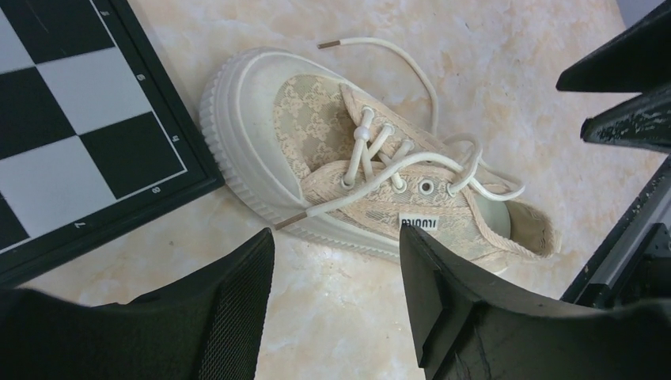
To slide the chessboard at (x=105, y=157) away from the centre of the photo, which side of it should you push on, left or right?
Right
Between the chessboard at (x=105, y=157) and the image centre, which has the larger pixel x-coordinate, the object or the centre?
The centre
